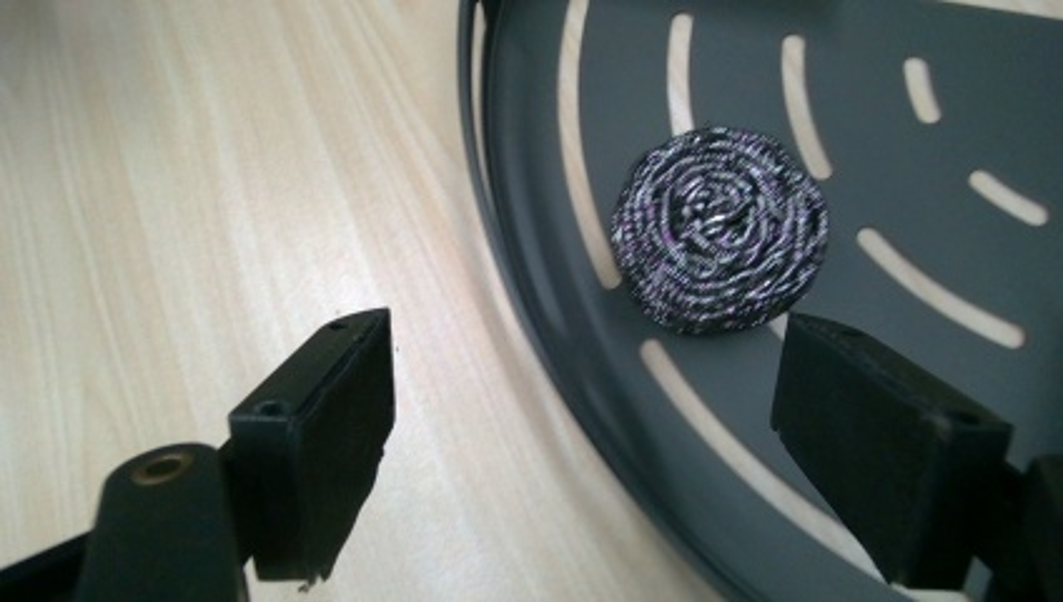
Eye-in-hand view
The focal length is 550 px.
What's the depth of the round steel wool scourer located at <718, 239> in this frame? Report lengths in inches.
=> Around 5.8 inches.
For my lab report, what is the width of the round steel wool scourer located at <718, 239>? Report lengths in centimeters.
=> About 5.7 centimeters, judging by the image.
